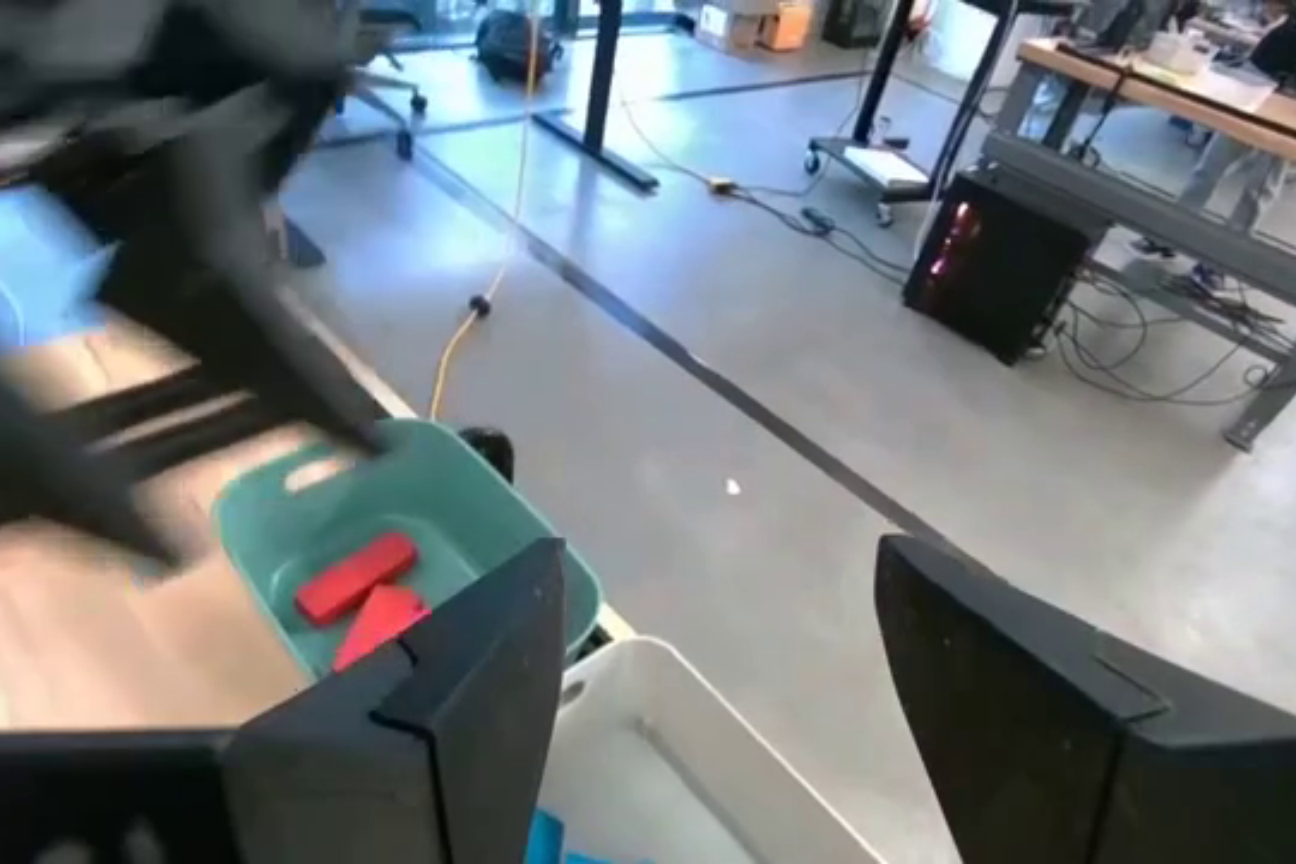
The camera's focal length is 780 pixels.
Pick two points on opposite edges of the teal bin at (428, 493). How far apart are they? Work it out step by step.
Real span ≈ 15.3 cm
Edges: (255, 592), (479, 456)
Span in the image = √((479 - 255)² + (592 - 456)²) = 262 px
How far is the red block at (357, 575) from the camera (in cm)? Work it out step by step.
Real span ≈ 7.6 cm
Edges: (304, 613), (408, 540)
Span in the image = √((408 - 304)² + (613 - 540)²) = 127 px
Distance = focal length · real span / span in the image = 780 · 7.6 / 127 = 46.7 cm
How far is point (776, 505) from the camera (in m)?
1.90
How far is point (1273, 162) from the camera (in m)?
2.48
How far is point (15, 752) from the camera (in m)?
0.04
